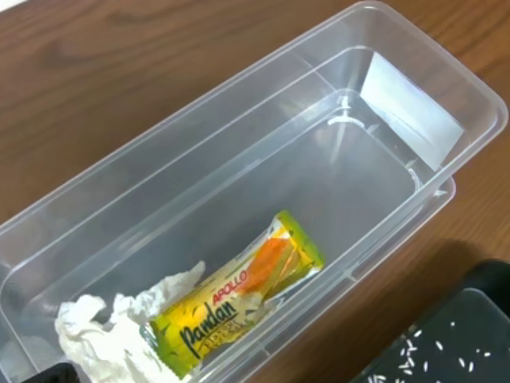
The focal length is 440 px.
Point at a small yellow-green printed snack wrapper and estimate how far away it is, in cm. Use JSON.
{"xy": [226, 306], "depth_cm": 30.4}
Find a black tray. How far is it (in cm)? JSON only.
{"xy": [497, 317], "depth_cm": 32.5}
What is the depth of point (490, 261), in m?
0.302
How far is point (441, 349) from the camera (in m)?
0.314
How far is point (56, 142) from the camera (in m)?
0.370
